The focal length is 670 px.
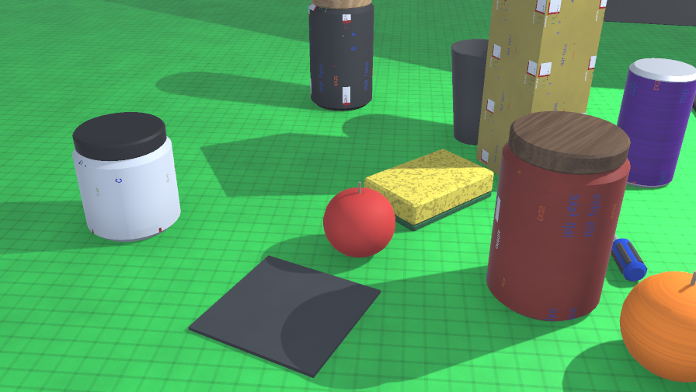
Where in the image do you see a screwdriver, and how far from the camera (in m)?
(628, 260), 0.549 m

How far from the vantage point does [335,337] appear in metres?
0.487

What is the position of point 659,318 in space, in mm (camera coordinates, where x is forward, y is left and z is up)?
(426, -199, -78)

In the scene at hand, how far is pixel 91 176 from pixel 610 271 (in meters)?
0.450

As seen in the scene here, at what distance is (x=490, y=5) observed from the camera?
1431 millimetres

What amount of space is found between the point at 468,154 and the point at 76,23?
0.883 metres

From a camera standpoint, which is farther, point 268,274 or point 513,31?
point 513,31

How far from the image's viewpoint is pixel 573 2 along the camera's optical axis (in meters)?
0.610

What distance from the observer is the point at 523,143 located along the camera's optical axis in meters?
0.460

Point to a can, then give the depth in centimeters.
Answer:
[655,117], 65.9 centimeters

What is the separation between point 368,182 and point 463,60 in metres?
0.198

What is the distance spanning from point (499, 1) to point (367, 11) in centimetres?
21.7

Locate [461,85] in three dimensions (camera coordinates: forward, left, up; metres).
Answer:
(0.761, -0.130, 0.127)

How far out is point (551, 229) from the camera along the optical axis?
465 mm

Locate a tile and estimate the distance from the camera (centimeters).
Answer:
(287, 314), 51.0 centimeters

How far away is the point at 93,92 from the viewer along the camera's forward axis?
37.33 inches

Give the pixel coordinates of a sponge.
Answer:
[432, 187]

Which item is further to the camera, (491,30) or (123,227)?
(491,30)

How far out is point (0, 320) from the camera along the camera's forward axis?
1.665ft

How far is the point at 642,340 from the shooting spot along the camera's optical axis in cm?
43.4
